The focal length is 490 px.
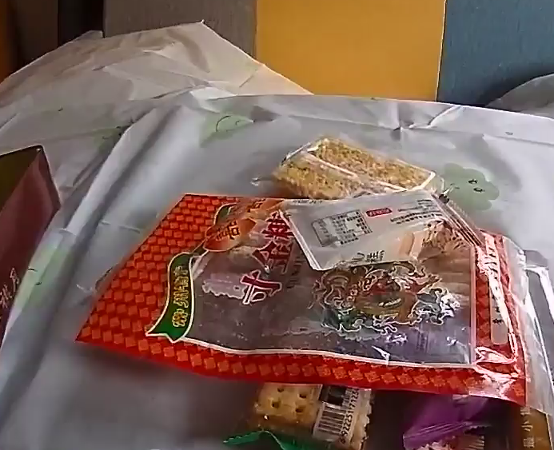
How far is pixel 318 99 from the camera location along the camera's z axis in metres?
0.50

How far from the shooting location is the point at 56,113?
563 mm

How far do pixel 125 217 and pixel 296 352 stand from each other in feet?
0.61

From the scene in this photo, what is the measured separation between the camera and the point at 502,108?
888 millimetres

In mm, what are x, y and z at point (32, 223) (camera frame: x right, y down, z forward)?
(-167, -8, 307)

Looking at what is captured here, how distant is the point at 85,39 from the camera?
3.345ft

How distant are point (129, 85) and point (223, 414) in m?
0.51

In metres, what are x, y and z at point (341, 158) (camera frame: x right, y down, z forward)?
(0.045, -0.048, 0.350)

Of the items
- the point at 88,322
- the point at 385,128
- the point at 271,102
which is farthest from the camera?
the point at 271,102

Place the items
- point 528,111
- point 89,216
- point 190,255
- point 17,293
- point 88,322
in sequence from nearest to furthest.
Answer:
point 88,322, point 190,255, point 17,293, point 89,216, point 528,111

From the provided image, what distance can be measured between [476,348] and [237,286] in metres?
0.11

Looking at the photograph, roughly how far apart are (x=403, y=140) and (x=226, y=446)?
1.004 ft

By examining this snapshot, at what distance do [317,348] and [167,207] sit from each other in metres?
0.19

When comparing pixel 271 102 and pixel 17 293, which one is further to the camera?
pixel 271 102

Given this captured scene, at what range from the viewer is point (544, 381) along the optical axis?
16.9 centimetres

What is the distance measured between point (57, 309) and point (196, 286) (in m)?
0.10

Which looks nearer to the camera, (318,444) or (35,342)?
(318,444)

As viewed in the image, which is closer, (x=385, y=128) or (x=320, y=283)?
(x=320, y=283)

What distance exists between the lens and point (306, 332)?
203 mm

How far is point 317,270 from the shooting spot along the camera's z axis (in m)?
0.24

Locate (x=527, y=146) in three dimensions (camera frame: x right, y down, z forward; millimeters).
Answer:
(224, -80, 405)

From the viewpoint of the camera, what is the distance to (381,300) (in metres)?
0.21

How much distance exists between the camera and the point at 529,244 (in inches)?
11.57
